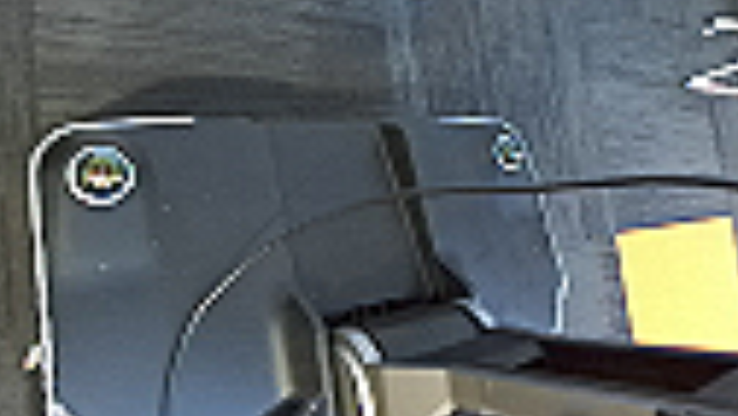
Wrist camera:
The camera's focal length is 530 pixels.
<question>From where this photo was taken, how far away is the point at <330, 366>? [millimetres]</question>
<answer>Approximately 513 millimetres</answer>
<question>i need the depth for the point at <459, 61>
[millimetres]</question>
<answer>Approximately 1154 millimetres</answer>
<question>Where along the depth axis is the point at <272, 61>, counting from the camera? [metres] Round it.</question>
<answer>Approximately 0.92 metres</answer>
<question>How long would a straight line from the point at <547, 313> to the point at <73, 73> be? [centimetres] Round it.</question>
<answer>Approximately 75 centimetres</answer>
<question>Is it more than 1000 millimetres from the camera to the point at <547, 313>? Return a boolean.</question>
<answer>False</answer>
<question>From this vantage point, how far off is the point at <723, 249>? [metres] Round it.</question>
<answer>Approximately 1.59 metres</answer>
